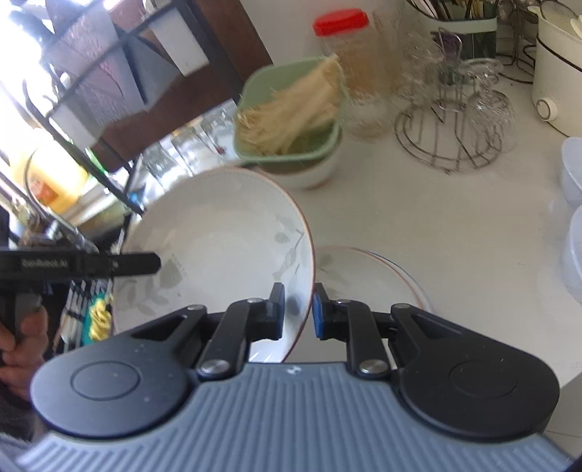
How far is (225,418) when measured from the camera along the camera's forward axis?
3.8cm

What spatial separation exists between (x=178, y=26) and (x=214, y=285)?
30.5 cm

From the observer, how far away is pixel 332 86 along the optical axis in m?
0.238

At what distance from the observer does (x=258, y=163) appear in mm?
315

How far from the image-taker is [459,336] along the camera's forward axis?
6.1 centimetres

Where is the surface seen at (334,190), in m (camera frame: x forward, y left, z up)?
(0.356, -0.054, 0.043)

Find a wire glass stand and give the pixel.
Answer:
(451, 142)

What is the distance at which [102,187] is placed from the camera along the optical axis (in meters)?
0.630

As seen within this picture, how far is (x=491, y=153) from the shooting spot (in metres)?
0.295

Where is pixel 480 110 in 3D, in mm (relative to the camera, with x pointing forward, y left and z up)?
(240, -220, 133)

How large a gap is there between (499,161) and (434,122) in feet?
0.402

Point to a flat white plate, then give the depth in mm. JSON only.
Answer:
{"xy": [367, 275], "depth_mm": 250}

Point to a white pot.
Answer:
(556, 61)

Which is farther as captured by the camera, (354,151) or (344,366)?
(354,151)

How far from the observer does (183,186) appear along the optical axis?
7.53 inches

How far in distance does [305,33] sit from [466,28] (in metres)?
0.285

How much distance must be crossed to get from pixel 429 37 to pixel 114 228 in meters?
0.731

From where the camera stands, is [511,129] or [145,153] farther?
[145,153]

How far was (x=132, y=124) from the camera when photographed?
1.319 ft

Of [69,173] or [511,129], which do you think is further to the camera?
[69,173]
